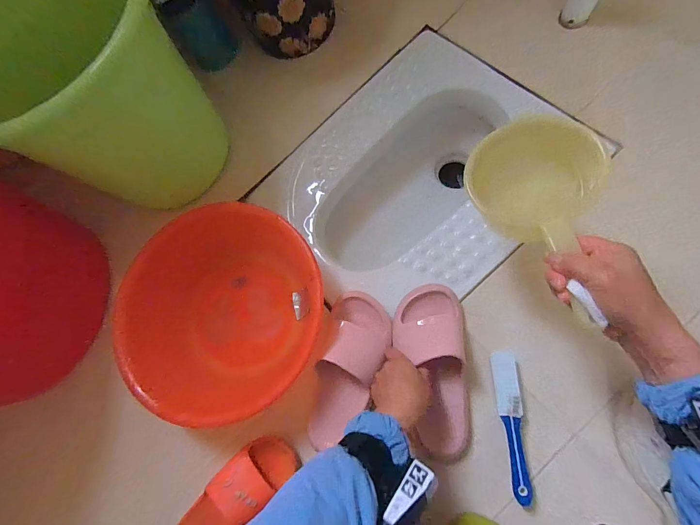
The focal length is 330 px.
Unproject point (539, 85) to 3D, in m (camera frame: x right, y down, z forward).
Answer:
(0.424, -0.396, 0.735)

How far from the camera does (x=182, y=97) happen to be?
63.6 cm

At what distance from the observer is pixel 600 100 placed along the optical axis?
2.185 feet

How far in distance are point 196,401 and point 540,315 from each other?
55.3cm

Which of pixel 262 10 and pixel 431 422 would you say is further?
pixel 262 10

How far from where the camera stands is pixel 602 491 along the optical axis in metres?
0.44

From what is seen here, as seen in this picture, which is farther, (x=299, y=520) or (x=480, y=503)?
(x=480, y=503)

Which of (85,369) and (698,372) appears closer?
(698,372)

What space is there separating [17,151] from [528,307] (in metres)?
0.78

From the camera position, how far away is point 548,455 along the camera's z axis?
0.47 metres

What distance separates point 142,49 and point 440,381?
724 mm

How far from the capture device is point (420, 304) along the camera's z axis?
0.53m

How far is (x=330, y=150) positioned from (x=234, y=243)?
0.890 ft

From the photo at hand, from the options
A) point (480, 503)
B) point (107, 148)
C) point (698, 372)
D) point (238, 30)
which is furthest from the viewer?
point (238, 30)

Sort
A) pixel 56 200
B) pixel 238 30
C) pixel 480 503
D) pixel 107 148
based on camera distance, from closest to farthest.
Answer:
pixel 480 503 → pixel 107 148 → pixel 56 200 → pixel 238 30

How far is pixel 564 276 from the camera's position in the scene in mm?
314

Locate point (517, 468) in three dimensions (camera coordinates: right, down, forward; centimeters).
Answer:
(23.2, 28.5, 45.3)

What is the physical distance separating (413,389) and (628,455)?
12.03 inches

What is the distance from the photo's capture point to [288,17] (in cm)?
64.0

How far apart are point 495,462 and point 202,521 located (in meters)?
0.44

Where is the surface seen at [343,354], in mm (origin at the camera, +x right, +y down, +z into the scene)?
(-10, 138, 492)

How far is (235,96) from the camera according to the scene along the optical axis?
2.652ft

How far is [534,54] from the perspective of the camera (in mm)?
717
